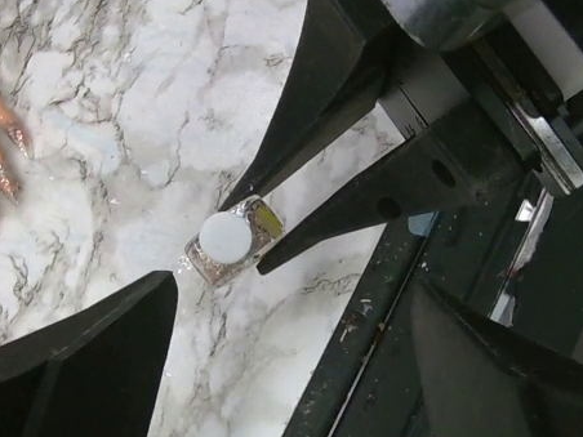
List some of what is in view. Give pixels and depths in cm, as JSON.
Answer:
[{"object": "white cap", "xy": [225, 235], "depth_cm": 14.7}]

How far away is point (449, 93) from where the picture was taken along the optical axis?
123mm

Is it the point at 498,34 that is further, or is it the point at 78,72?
the point at 78,72

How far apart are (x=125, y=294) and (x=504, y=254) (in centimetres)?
29.3

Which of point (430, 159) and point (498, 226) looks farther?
point (498, 226)

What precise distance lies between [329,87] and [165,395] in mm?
266

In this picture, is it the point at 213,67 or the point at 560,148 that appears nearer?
the point at 560,148

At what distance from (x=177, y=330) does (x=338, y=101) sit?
9.41 inches

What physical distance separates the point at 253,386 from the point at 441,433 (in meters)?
0.24

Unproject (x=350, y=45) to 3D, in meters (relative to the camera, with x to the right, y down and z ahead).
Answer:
(0.014, -0.040, 0.118)

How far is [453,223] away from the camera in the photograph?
0.35m

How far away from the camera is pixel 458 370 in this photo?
3.82 inches

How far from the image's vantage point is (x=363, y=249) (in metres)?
0.35

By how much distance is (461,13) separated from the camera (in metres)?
0.06

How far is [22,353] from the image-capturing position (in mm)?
88

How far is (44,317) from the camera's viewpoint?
1.115 feet

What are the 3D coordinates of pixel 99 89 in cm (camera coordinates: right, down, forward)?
(-13.3, -9.0, 35.7)

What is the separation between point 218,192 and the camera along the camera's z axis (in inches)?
13.79
